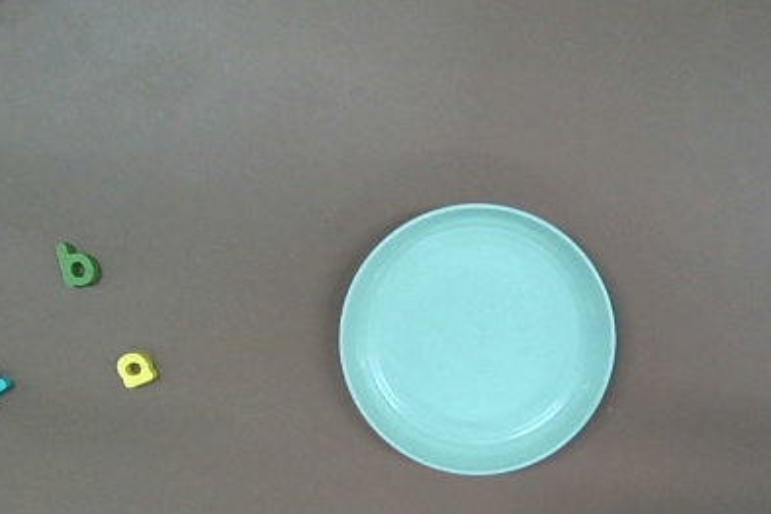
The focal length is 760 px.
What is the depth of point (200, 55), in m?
0.530
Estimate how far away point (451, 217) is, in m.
0.537
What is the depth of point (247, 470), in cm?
59.7
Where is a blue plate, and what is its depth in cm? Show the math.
Location: (480, 329)
Edge pixels: (381, 242), (573, 434)
Size in the image = sqrt((573 - 381)^2 + (434 - 242)^2) = 272 px
True size ≈ 20.0 cm
Depth = focal length * true size / size in the image = 760 * 20.0 / 272 = 55.9 cm
